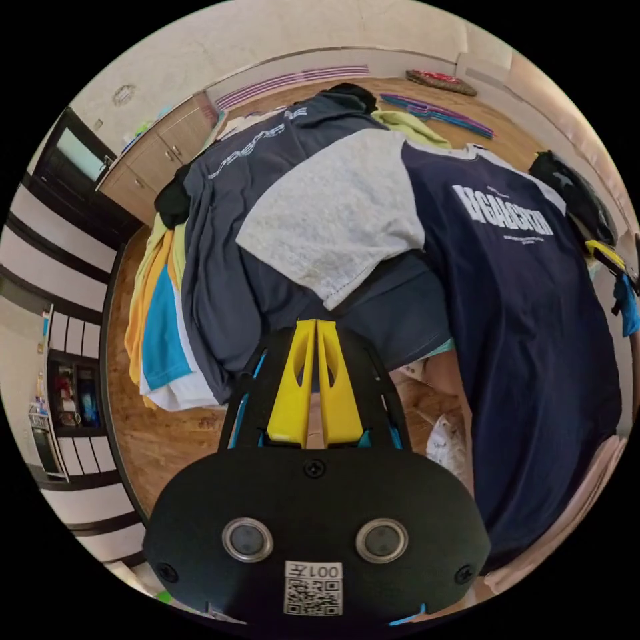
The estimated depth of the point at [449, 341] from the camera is 20.2 cm.
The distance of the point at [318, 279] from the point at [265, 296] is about 7.5 cm.
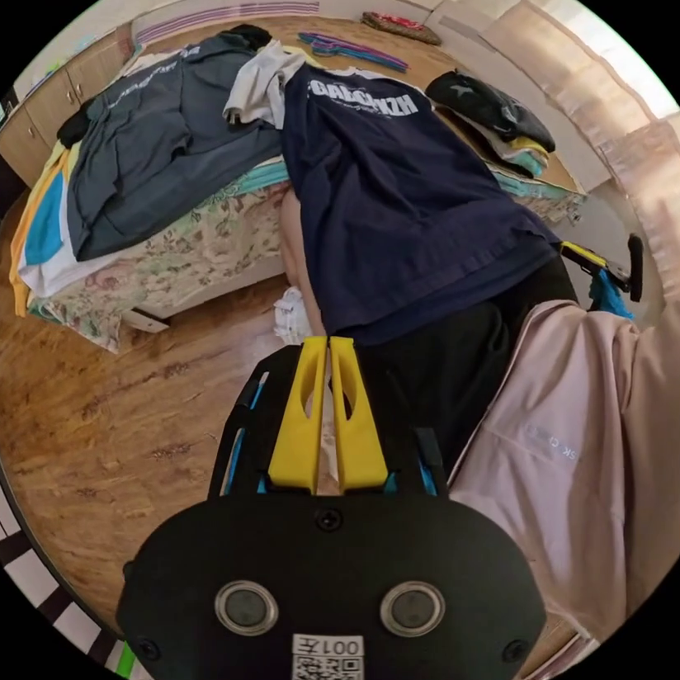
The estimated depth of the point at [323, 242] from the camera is 25.6 cm.
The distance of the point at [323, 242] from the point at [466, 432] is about 25.3 cm.
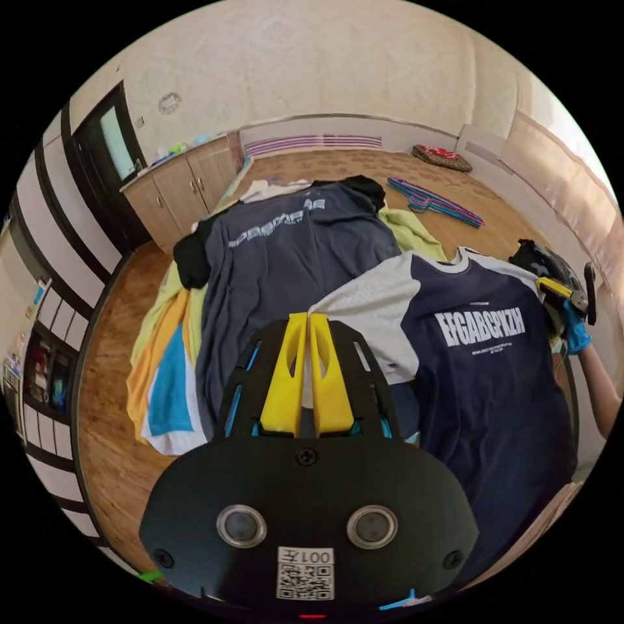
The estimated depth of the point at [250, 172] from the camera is 107.0 cm.
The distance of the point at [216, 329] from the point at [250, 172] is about 137.9 cm.
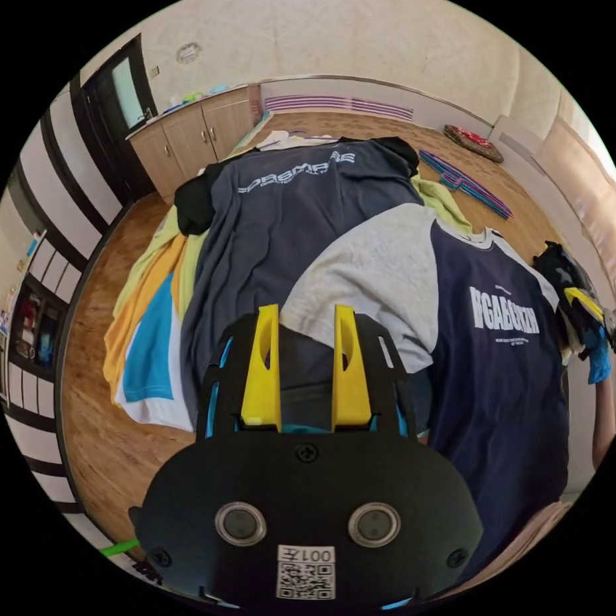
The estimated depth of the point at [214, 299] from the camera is 24.6 cm.
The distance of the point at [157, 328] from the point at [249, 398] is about 28.6 cm.
